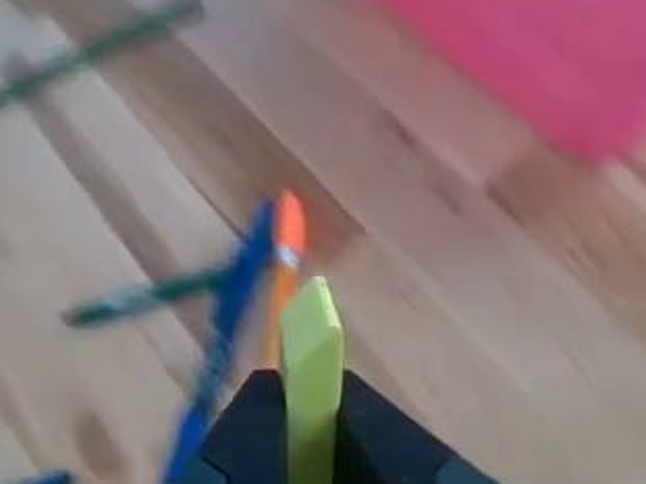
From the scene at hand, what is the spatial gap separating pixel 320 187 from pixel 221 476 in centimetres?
24.1

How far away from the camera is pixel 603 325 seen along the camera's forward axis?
0.853ft

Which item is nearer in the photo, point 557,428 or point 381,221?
point 557,428

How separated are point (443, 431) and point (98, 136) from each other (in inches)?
8.72

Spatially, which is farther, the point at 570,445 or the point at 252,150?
the point at 252,150

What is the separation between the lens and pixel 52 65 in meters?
0.365

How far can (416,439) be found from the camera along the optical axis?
0.081m

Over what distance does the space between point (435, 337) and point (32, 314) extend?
0.632ft

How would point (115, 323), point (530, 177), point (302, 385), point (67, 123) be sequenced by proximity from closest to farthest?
point (302, 385) < point (530, 177) < point (115, 323) < point (67, 123)

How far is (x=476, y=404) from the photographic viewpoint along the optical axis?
260 millimetres

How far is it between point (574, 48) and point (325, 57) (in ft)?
0.349

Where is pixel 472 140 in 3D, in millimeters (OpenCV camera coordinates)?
(62, -42, 295)

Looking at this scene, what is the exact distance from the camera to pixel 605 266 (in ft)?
0.874

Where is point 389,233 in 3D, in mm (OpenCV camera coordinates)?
(27, -3, 290)

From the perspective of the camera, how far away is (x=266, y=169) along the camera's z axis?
31.3 centimetres

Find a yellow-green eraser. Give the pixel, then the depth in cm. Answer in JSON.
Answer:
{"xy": [308, 379], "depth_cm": 9.0}

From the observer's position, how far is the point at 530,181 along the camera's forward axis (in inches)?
11.15

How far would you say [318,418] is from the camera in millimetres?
90
